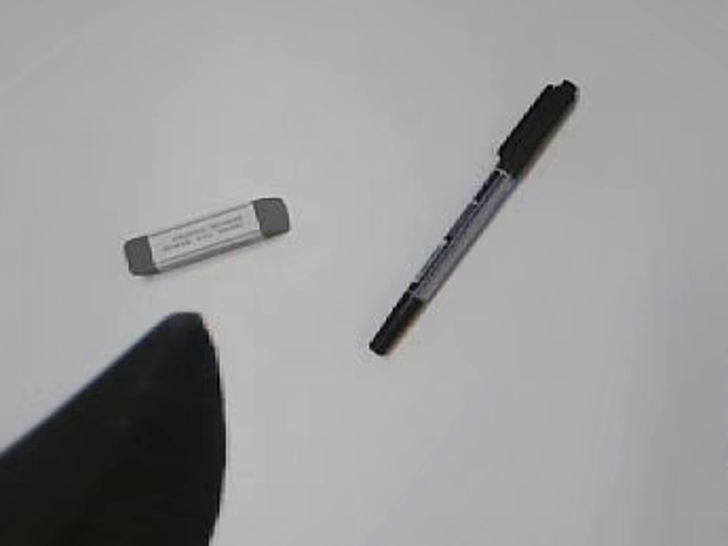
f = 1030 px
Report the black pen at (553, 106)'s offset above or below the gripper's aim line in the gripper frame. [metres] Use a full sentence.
In the end effector's frame, the vertical correction needed to align with the black pen at (553, 106) is 0.080 m down.
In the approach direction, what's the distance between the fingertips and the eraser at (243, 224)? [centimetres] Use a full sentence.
The fingertips would draw even with the eraser at (243, 224) after a forward move of 27.8 cm.
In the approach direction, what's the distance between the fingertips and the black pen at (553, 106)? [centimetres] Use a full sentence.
The fingertips would draw even with the black pen at (553, 106) after a forward move of 30.5 cm.
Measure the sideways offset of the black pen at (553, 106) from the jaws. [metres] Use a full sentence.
The off-center distance of the black pen at (553, 106) from the gripper centerline is 0.035 m right.
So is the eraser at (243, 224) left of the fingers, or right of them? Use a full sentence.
From the hand's current position, the eraser at (243, 224) is to the left.
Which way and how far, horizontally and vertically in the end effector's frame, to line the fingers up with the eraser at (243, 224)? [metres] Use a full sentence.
The alignment correction needed for the eraser at (243, 224) in the gripper's own frame is 0.093 m left and 0.120 m down.
